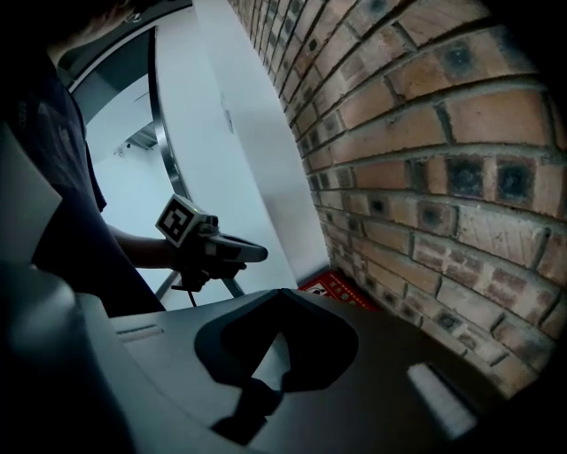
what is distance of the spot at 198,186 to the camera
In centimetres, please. 55.3 centimeters
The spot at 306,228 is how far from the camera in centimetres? 52.7 centimeters
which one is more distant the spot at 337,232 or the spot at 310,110 The spot at 337,232
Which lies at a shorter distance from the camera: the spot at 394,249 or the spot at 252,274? The spot at 394,249
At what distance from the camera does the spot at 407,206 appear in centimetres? 16.5 centimeters
